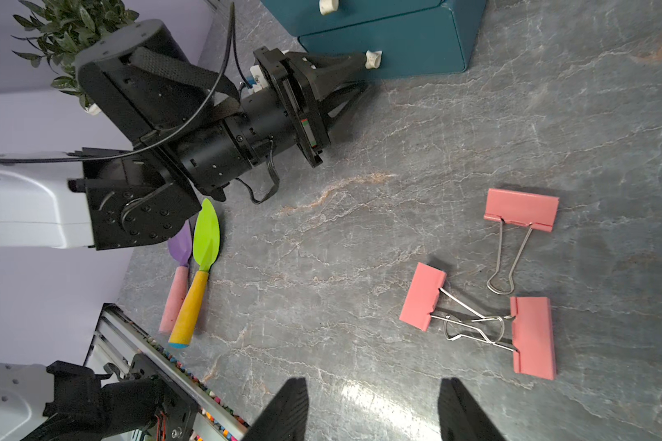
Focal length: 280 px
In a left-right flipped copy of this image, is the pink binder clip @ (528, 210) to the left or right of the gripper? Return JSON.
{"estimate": "left"}
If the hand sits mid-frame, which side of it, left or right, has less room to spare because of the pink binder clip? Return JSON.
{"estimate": "right"}
